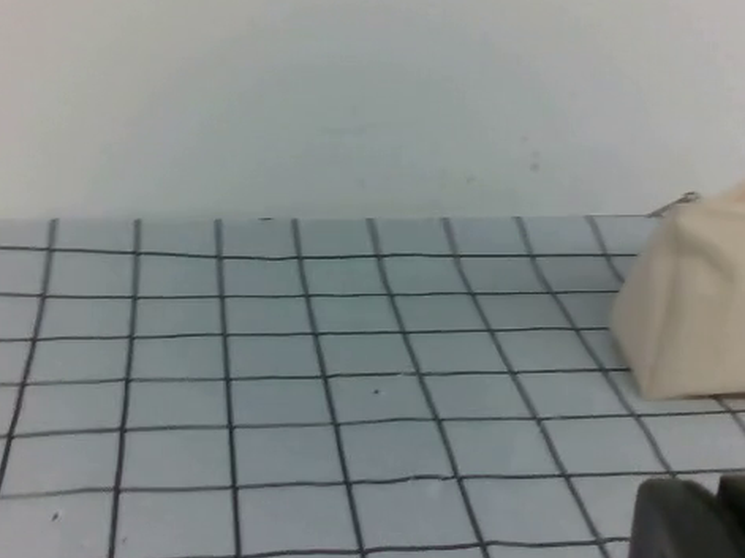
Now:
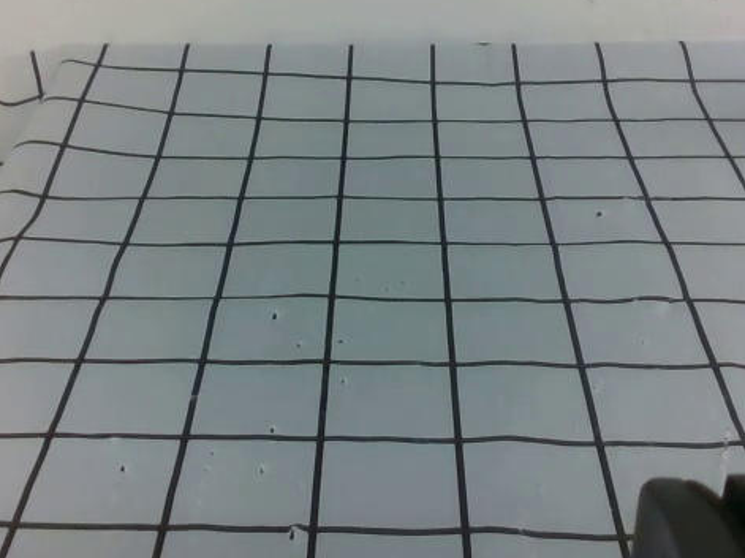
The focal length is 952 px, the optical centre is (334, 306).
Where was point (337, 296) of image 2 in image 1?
[123, 488]
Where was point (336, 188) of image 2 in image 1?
[125, 373]
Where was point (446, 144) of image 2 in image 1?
[233, 321]
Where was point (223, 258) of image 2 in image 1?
[3, 453]
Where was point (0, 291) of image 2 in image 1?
out of view
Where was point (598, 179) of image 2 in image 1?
[376, 355]
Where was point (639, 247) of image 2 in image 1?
[414, 423]
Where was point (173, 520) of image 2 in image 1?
out of view
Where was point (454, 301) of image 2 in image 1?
[240, 487]
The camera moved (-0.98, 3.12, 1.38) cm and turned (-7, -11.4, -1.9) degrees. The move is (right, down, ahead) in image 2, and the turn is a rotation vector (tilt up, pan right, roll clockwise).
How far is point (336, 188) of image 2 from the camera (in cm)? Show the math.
In image 1: (125, 373)
Lens distortion: small
With the camera's turn undone = (125, 373) rotated by (7, 11.4, 1.9) degrees = (318, 252)
Shift in y = 252 - 188 = 64 px
Pixels from centre = 252 - 306 = -54 px
Depth = (focal length * move down - pixels from centre * move ahead) / shift = (952 * 3.12 - (-54) * 1.38) / 64 = (2970.24 - (-74.52)) / 64 = 3044.76 / 64 = 47.6 cm
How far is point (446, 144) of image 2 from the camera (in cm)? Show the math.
In image 1: (233, 321)
Lens distortion: small
With the camera's turn undone = (233, 321) rotated by (7, 11.4, 1.9) degrees = (425, 204)
Shift in y = 204 - 144 = 60 px
Pixels from centre = 204 - 306 = -102 px
Depth = (focal length * move down - pixels from centre * move ahead) / shift = (952 * 3.12 - (-102) * 1.38) / 60 = (2970.24 - (-140.76)) / 60 = 3111 / 60 = 51.9 cm
